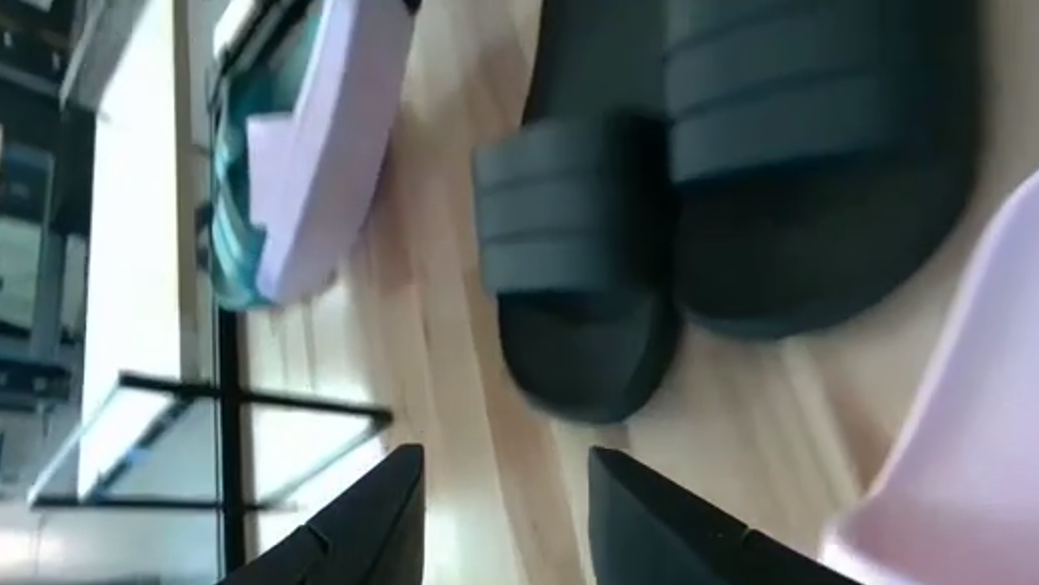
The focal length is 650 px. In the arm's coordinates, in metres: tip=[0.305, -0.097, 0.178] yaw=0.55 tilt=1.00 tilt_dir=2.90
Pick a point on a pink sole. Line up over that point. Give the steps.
Pink sole: at (993, 441)
Spot straight below the gripper: (838, 514)
Offset right in the image ≈ 0.041 m
Offset up in the image ≈ 0.021 m
Image right, in the arm's axes = (cos(yaw), sin(yaw)) = (cos(0.55), sin(0.55)) = (0.853, 0.523)
Image up, in the arm's axes = (-sin(yaw), cos(yaw)) = (-0.523, 0.853)
Move = offset right * image right + offset up * image up = 0.041 * (0.853, 0.523) + 0.021 * (-0.523, 0.853) = (0.024, 0.039) m
Target = tip + move = (0.305, -0.097) + (0.024, 0.039) = (0.329, -0.058) m
Length of the move = sqrt(0.024^2 + 0.039^2) = 0.046 m
Lined up already (within 0.02 m)? 0.046 >= 0.02, so no
